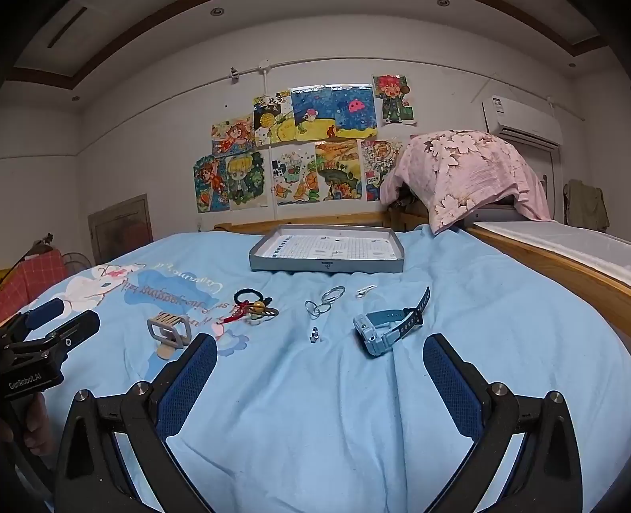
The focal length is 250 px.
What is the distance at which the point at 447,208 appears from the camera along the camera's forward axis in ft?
1.97

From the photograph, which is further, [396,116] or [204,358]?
[396,116]

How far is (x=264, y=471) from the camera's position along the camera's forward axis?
0.401ft

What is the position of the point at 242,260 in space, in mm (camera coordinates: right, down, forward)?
(-184, 10, 602)

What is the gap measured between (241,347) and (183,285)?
28.1cm

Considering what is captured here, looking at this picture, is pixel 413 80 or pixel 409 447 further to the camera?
pixel 413 80

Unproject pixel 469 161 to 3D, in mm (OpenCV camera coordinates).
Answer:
(475, -300, 607)

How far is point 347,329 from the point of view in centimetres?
30.9

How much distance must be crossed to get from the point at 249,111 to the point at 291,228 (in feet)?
3.52

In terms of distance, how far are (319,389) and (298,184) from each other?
53.21 inches

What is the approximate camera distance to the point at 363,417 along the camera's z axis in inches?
6.79

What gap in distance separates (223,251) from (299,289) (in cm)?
28.1

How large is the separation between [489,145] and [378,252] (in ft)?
1.84

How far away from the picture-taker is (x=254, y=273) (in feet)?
1.81

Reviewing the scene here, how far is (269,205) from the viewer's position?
4.831ft

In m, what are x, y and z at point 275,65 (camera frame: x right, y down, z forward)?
(-0.265, -1.265, 1.236)

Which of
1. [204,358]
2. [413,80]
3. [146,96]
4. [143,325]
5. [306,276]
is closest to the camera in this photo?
[204,358]

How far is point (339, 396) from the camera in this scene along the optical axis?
0.640 feet

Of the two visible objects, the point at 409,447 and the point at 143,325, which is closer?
the point at 409,447

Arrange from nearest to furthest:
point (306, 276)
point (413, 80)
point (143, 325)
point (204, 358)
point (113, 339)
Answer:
point (204, 358), point (113, 339), point (143, 325), point (306, 276), point (413, 80)

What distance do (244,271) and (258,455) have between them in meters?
0.46

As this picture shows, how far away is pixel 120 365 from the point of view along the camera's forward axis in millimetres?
220

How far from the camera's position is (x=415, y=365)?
0.675 feet
